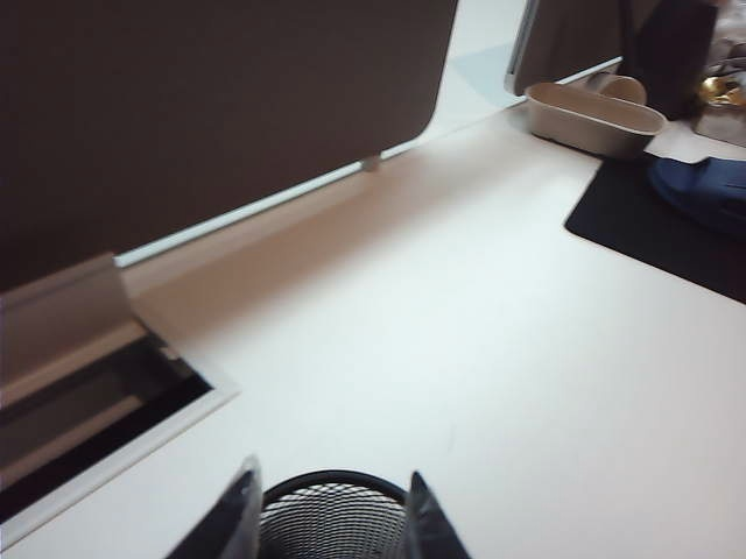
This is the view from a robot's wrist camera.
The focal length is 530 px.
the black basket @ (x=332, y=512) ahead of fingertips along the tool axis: 7.7 cm.
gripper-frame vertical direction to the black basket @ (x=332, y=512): Down.
